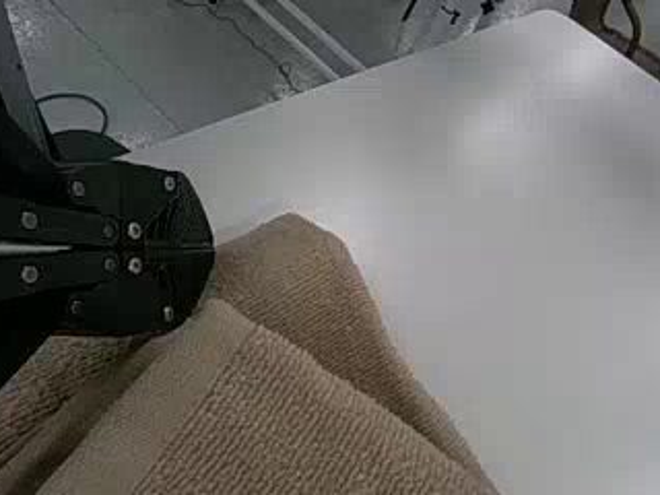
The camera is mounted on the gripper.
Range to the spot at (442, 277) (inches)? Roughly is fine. 10 in, roughly.
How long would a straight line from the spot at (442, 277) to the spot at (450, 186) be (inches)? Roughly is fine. Roughly 3 in in a straight line.
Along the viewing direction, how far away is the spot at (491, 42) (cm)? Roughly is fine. The camera is 47 cm from the spot at (491, 42).
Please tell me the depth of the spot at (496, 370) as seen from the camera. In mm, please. Depth: 235 mm.
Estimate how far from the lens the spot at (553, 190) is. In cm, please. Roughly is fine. It's 34 cm away.
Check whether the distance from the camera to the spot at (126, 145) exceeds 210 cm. no
